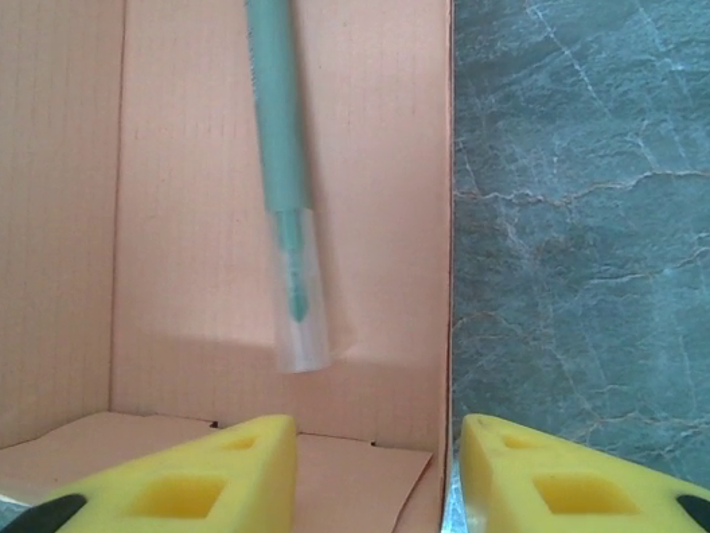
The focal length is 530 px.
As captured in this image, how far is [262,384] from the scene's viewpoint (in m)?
0.135

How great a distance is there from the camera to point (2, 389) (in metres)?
0.123

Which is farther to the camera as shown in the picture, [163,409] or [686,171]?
[163,409]

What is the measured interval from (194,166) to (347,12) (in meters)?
0.057

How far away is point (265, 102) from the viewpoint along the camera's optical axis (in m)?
0.128

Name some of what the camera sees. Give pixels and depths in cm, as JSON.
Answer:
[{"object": "teal pen", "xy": [277, 151], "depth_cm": 12.7}]

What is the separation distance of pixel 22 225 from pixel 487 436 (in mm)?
115

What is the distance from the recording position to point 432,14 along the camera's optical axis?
0.401ft

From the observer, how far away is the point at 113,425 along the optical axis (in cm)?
13.8

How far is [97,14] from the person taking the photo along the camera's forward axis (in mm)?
142

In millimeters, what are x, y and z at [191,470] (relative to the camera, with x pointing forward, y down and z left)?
(74, 28, 22)

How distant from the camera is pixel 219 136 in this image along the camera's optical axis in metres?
0.140

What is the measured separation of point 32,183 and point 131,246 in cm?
2.9

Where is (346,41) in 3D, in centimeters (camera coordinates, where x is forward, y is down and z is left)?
(12.9, -5.6, 0.2)

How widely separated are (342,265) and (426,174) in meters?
0.030

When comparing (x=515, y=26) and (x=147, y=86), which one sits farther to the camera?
(x=147, y=86)

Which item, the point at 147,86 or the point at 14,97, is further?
the point at 147,86

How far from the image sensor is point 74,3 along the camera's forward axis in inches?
5.34
